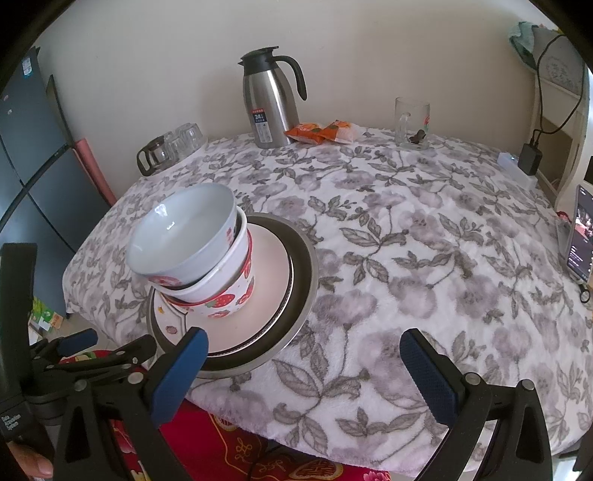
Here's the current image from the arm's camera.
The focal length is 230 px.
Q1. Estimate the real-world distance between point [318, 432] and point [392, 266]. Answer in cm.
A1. Approx. 20.7 centimeters.

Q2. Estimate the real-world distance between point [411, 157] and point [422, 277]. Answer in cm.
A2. Approx. 30.4 centimeters.

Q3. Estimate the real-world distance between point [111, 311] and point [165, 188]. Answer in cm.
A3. Approx. 38.9 centimeters.

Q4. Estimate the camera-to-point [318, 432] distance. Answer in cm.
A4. Approx. 15.4 centimeters.

